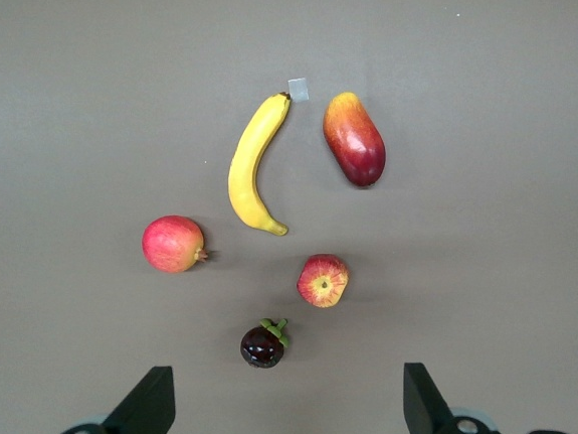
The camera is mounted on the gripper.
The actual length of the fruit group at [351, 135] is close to 117 mm.
